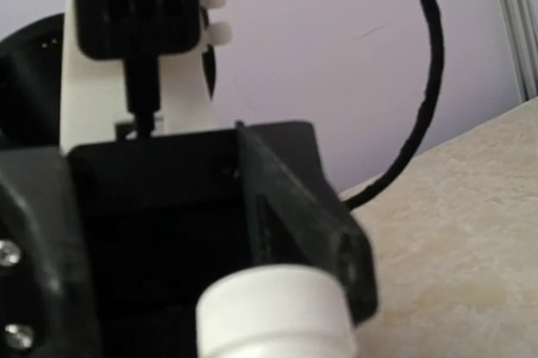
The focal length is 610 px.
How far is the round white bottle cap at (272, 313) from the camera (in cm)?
9.8
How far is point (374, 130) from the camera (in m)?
0.853
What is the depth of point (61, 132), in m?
0.217
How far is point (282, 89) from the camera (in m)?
0.796
